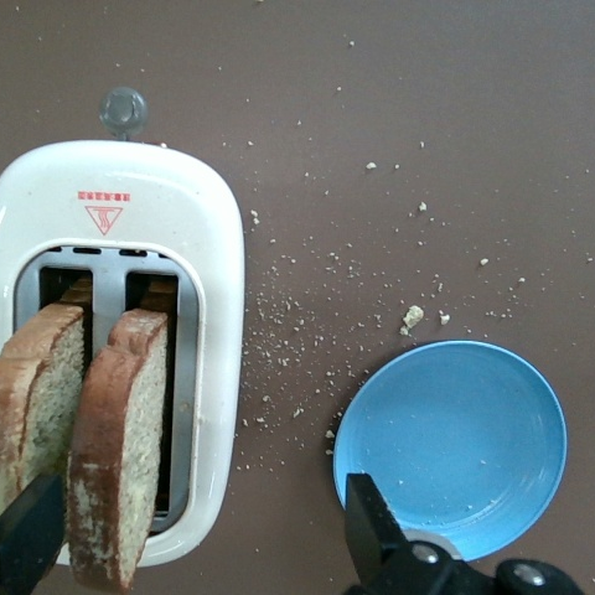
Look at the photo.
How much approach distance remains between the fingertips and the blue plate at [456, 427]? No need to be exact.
0.24 m.
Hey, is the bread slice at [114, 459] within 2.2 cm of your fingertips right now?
No.
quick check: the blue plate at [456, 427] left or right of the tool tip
Right.
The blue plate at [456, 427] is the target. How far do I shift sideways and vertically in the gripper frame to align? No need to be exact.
Right by 0.20 m, down by 0.07 m.
